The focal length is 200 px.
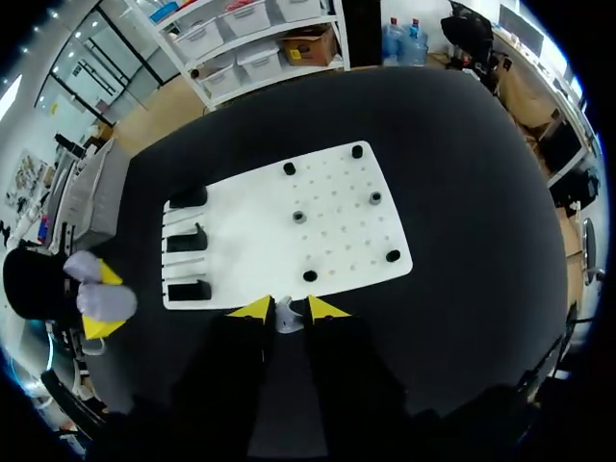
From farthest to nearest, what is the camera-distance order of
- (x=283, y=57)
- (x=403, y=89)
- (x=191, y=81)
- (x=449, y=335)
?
1. (x=283, y=57)
2. (x=191, y=81)
3. (x=403, y=89)
4. (x=449, y=335)

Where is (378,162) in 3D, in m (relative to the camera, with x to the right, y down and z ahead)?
(0.095, -0.072, 0.214)

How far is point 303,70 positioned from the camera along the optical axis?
1200mm

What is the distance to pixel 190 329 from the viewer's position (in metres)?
0.203

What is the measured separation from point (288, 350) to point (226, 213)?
16.8 centimetres

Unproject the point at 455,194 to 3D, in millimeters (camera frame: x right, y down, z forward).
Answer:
(185, -35, 181)

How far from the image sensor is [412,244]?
0.180 meters

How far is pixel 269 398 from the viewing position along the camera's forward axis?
0.162m

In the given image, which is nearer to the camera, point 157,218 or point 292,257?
point 292,257

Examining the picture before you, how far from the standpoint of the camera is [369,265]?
0.182 meters

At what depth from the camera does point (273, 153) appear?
250 millimetres

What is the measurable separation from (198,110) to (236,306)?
2032 mm

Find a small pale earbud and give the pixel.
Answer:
(286,316)

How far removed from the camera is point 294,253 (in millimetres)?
201

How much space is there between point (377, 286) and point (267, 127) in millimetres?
249

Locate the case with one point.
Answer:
[104,301]

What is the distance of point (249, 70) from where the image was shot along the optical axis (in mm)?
1132

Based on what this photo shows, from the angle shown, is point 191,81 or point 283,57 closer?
point 191,81

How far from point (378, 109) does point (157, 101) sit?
3.181 m
